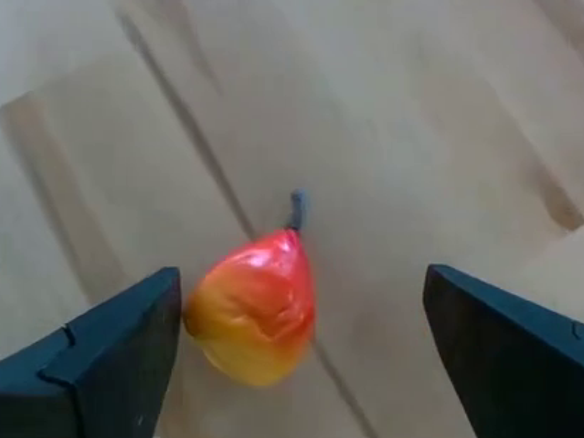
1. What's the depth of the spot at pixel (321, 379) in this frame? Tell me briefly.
From the viewpoint of this photo, the spot at pixel (321, 379) is 118 mm away.
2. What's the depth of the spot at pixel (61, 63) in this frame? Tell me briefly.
From the viewpoint of this photo, the spot at pixel (61, 63) is 129 mm away.
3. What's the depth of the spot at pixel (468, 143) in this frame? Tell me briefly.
From the viewpoint of this photo, the spot at pixel (468, 143) is 139 mm away.
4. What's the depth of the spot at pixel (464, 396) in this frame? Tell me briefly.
From the viewpoint of this photo, the spot at pixel (464, 396) is 93 mm away.
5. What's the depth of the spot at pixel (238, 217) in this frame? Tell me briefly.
From the viewpoint of this photo, the spot at pixel (238, 217) is 125 mm away.
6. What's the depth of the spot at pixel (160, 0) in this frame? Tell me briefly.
From the viewpoint of this photo, the spot at pixel (160, 0) is 138 mm away.
